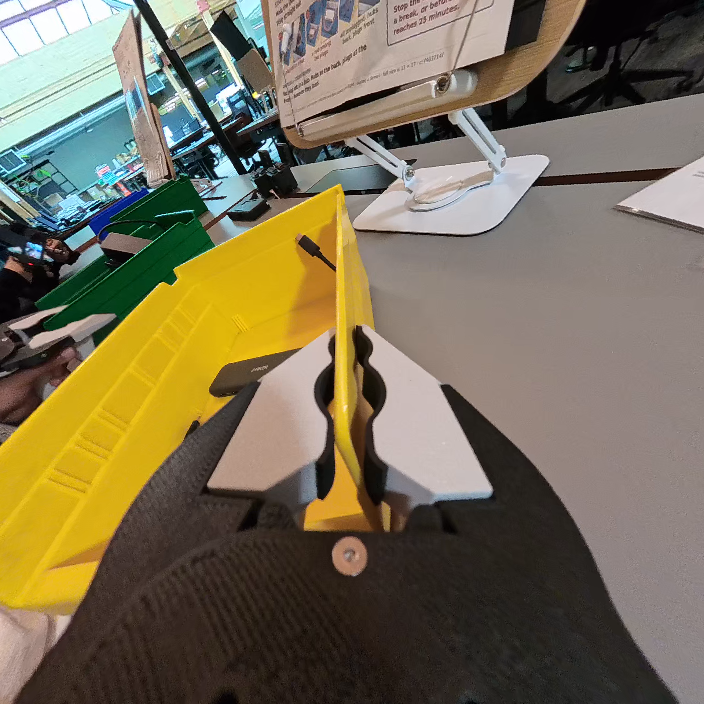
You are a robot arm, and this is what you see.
Along the viewing direction, how far away is point <701, 262>? Use millimeters. Reply in plain English.
=> 203 mm.
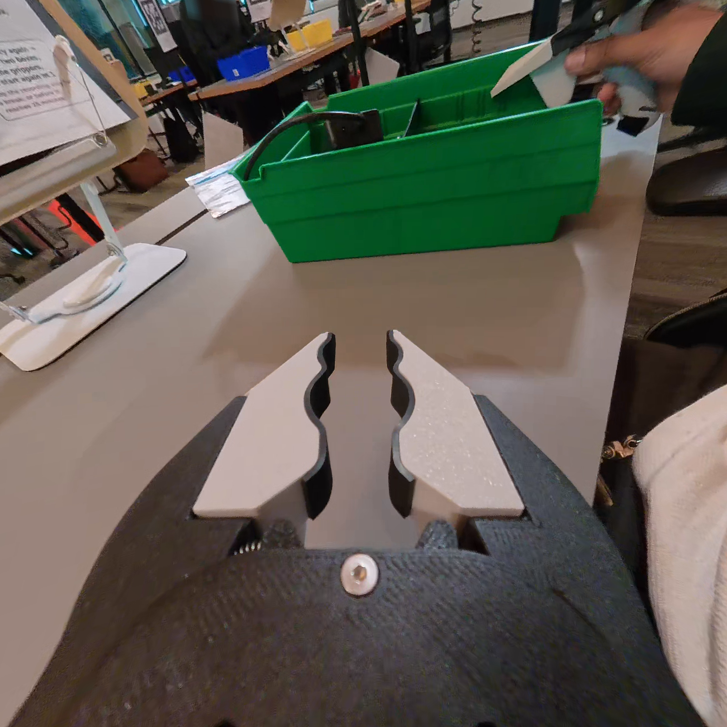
Along the viewing direction, how far away is point <18, 446>? Use millimeters. Reply in plain English.
=> 266 mm.
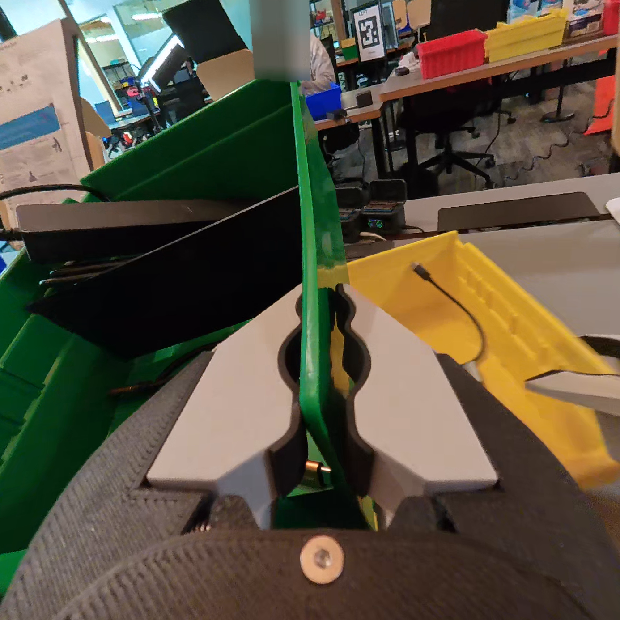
Along the viewing direction, how far away is point <579, 221>? Use millimeters. Reply in plain English.
=> 574 mm.
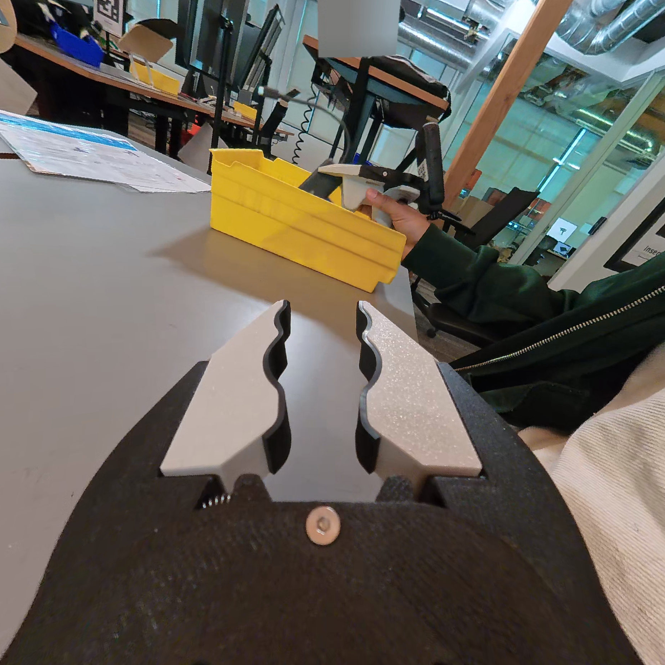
Along the viewing direction, how far away is point <445, 9>? Use millimeters. Reply in plain English.
=> 3836 mm.
